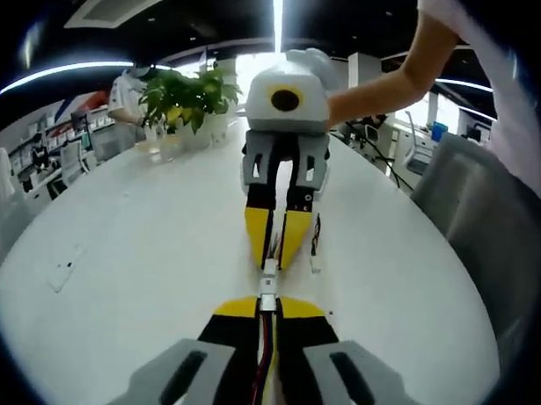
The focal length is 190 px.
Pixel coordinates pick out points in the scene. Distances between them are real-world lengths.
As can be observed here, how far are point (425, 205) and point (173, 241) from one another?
1.400 ft

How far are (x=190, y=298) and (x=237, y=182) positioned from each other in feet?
0.80

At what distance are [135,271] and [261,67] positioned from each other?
5.64 meters

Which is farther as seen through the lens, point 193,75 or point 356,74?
point 356,74

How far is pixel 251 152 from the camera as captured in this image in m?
0.17

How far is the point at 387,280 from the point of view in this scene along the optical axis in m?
0.15

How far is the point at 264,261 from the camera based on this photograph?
14.3cm

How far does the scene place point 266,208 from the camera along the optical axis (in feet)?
0.49

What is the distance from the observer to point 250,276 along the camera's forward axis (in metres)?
0.17

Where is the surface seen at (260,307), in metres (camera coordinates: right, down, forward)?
(-0.006, 0.064, 0.102)

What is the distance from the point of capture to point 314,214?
0.26 metres

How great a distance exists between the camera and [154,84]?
0.45 meters

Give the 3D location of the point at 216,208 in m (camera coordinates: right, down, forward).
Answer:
(-0.081, 0.009, 0.274)

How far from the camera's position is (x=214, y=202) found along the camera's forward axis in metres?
0.29

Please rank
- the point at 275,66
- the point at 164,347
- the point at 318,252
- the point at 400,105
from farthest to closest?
the point at 400,105
the point at 318,252
the point at 275,66
the point at 164,347

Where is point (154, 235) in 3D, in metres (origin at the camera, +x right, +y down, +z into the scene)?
(-0.159, 0.044, 0.217)

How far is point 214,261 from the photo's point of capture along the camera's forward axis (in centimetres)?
18.5

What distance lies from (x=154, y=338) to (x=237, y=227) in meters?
0.17

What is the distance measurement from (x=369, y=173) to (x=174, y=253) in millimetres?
426

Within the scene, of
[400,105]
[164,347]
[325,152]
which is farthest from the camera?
[400,105]

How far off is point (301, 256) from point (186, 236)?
14.4 centimetres

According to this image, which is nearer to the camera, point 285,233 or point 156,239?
point 285,233

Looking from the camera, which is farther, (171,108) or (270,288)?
(171,108)
